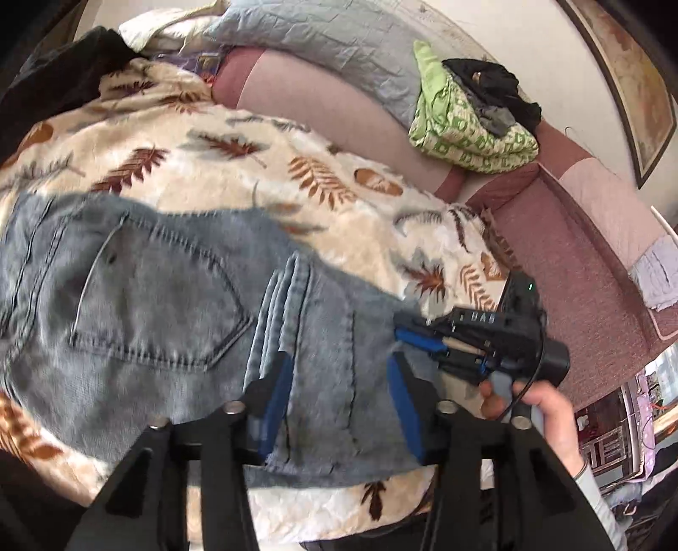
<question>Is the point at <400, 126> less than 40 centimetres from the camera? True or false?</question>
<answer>false</answer>
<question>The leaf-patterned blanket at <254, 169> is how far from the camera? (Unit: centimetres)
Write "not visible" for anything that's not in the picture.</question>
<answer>34.0 centimetres</answer>
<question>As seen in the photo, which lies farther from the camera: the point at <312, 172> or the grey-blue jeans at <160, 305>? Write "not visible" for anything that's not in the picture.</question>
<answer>the point at <312, 172></answer>
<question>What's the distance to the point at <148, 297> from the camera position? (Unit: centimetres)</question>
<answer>14.1 centimetres</answer>
